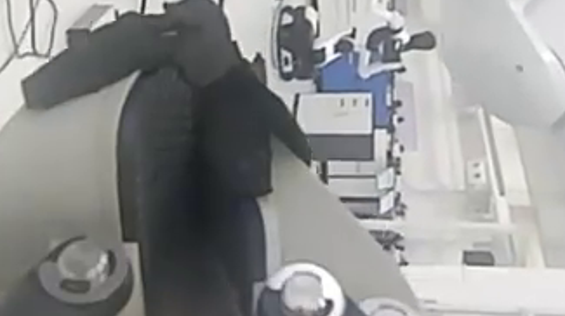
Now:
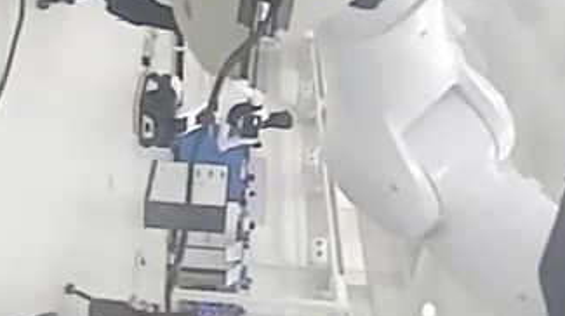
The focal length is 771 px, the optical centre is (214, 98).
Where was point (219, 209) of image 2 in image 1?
[367, 137]
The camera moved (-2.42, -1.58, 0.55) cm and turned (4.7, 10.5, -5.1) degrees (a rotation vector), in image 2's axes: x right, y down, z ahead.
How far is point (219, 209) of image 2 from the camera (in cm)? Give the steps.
Same point in image 1: (367, 137)
Lens distortion: small
Without the rotation = (367, 137) rotated by (-4.7, -10.5, 5.1) degrees = (218, 207)
Parallax in y = 207 - 209 = -2 px, too small to triangulate
Depth ≈ 575.1 cm
